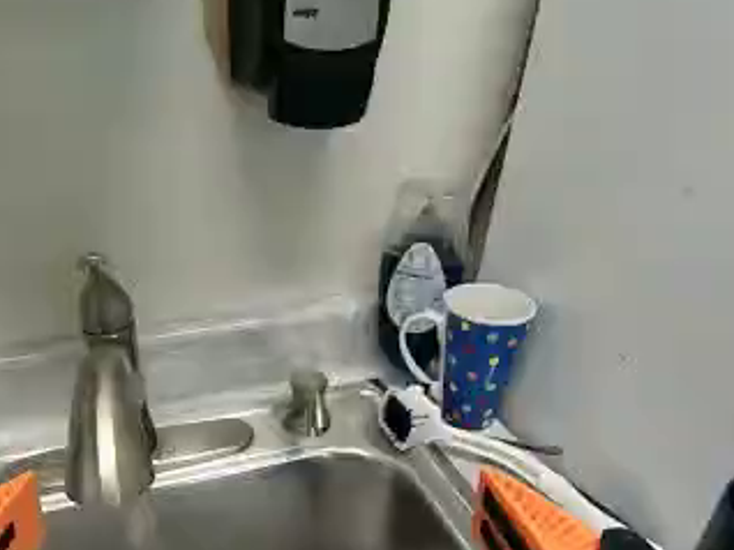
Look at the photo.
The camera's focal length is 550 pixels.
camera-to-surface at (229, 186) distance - 22.4in.
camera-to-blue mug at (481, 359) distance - 22.6in.
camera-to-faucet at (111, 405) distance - 11.7in.
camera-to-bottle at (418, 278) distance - 24.6in.
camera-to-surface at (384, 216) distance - 26.4in.
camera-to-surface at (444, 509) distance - 20.4in.
